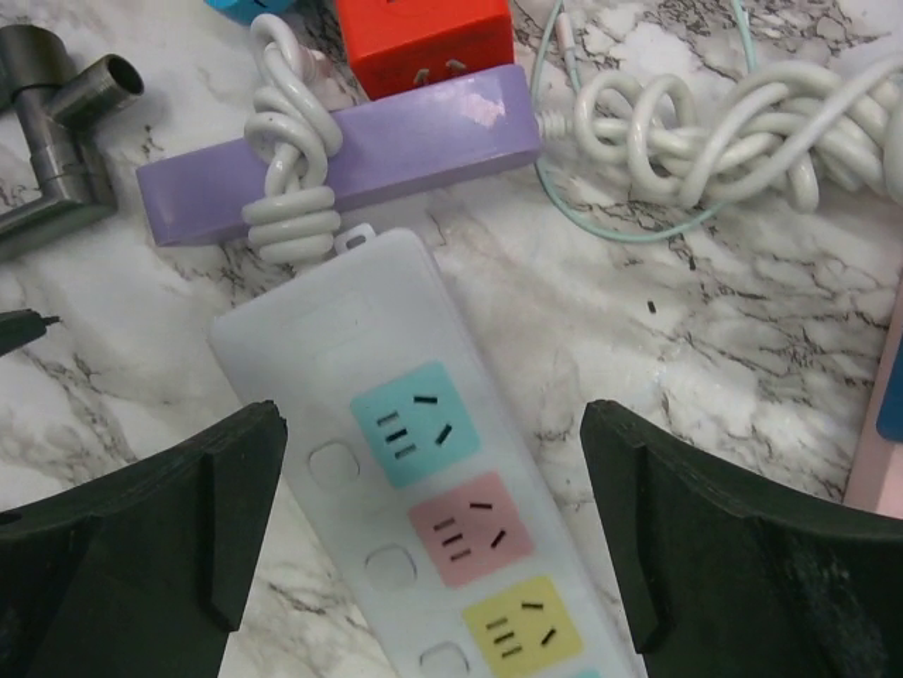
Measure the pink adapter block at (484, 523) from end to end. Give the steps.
Physical size ≈ 3.4 cm
Edge pixels: (427, 551), (515, 509)
Apparent size = √((515 − 427)² + (551 − 509)²) = 98 px
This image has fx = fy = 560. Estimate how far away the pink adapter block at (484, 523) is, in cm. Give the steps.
Depth = focal length × physical size / apparent size = 560 × 3.4 / 98 = 19.4 cm
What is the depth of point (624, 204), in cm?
24.2
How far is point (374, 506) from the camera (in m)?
0.19
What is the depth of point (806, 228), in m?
0.23
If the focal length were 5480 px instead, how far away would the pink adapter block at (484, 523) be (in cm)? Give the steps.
Depth = focal length × physical size / apparent size = 5480 × 3.4 / 98 = 190.1 cm
